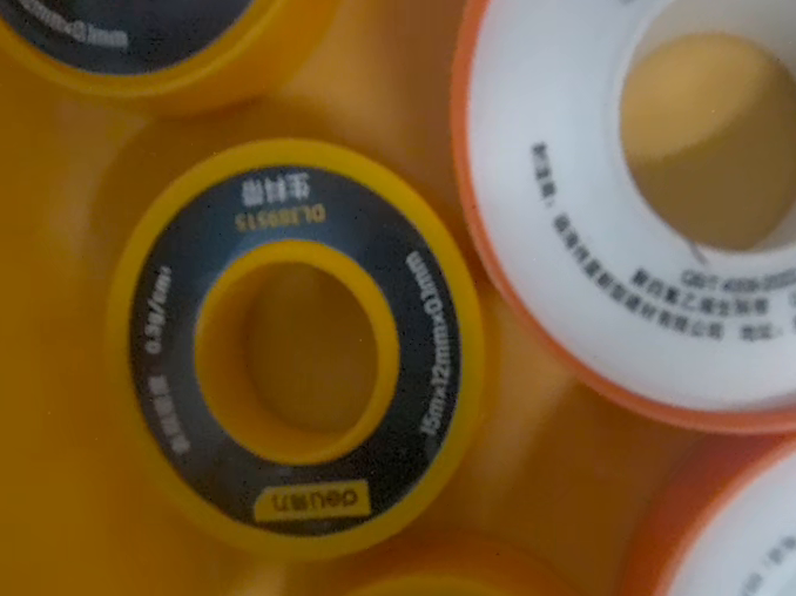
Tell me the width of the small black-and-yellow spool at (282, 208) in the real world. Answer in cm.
5.1 cm, roughly.
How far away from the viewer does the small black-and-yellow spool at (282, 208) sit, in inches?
4.2 in, roughly.
